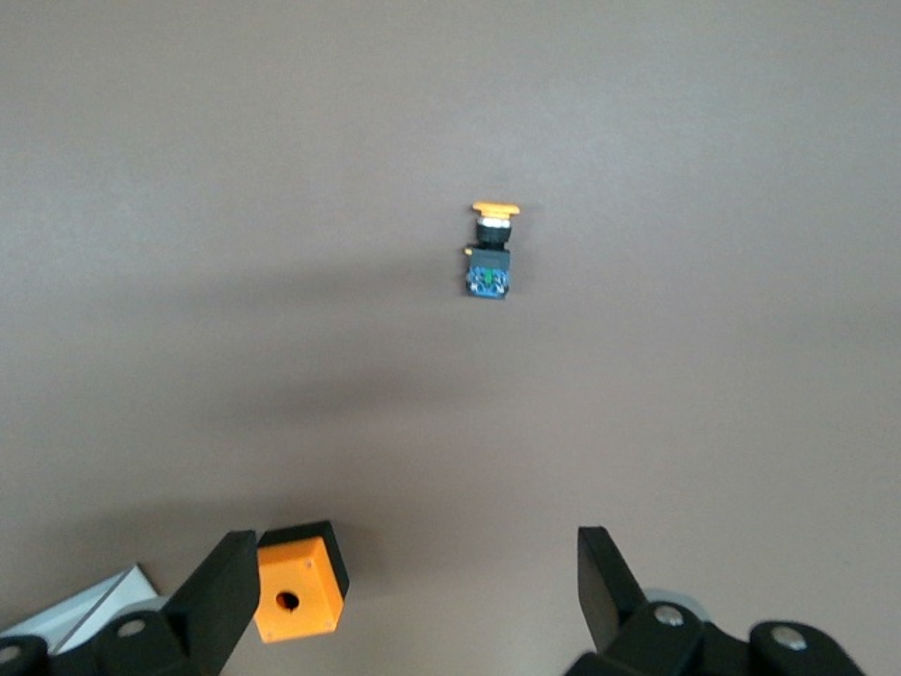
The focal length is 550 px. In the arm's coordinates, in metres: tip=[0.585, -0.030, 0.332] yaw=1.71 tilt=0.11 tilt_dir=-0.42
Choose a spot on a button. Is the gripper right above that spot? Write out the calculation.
Button: at (492, 254)
Where the gripper would land: (460, 328)
Error right in the picture: about 0.029 m
Error up in the picture: about 0.068 m
Picture right, in the arm's axes = (cos(yaw), sin(yaw)) = (cos(1.71), sin(1.71)) = (-0.139, 0.990)
Picture up, in the arm's axes = (-sin(yaw), cos(yaw)) = (-0.990, -0.139)
Move = error right * picture right + error up * picture up = 0.029 * (-0.139, 0.990) + 0.068 * (-0.990, -0.139) = (-0.071, 0.019) m
New position = tip + move = (0.585, -0.030) + (-0.071, 0.019) = (0.514, -0.011) m
Length of the move = sqrt((-0.071)^2 + 0.019^2) = 0.073 m
Lined up (within 0.02 m)? 0.073 >= 0.02, so no
